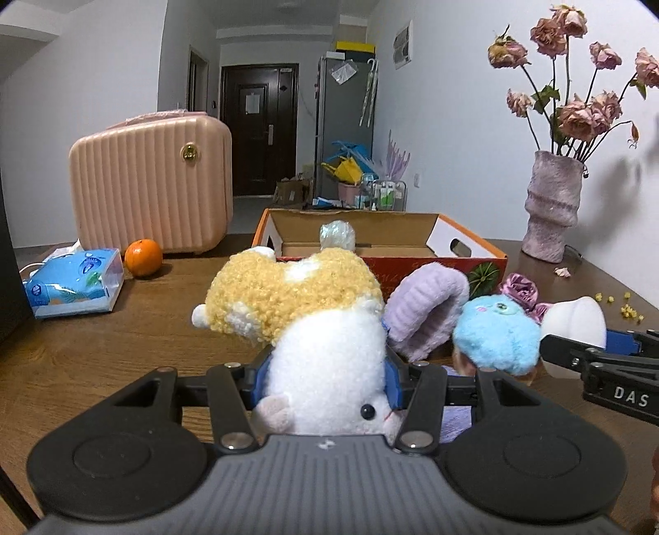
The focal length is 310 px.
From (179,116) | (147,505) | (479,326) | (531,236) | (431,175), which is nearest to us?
(147,505)

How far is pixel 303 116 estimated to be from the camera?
4.204 meters

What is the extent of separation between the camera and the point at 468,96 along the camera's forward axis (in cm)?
113.9

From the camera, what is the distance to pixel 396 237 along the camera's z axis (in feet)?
1.854

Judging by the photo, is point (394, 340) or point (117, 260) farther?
point (117, 260)

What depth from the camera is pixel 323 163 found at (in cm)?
271.4

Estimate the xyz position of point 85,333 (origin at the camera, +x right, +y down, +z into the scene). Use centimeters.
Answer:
(-28.7, 6.9, 27.8)

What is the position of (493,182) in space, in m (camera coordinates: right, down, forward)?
(0.660, -0.370, 1.064)

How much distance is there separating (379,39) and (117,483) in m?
3.250

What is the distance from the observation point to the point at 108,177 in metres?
0.399

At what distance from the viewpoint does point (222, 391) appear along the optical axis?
3.28 inches

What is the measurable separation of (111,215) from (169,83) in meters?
2.662

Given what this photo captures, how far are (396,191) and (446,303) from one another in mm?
1831

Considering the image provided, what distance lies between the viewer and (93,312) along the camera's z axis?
1.025 ft

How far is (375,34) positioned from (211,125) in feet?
10.178

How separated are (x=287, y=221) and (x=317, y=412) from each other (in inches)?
18.07

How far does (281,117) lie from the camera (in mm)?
4165

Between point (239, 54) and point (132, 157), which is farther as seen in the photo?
point (239, 54)

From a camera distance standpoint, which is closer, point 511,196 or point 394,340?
point 394,340

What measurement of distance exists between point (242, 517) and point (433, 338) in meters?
0.262

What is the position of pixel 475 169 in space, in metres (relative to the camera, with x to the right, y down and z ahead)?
(0.645, -0.465, 1.188)

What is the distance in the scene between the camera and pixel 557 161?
1.543 ft

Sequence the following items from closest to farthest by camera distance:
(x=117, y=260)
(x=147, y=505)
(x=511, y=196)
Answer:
(x=147, y=505) < (x=117, y=260) < (x=511, y=196)
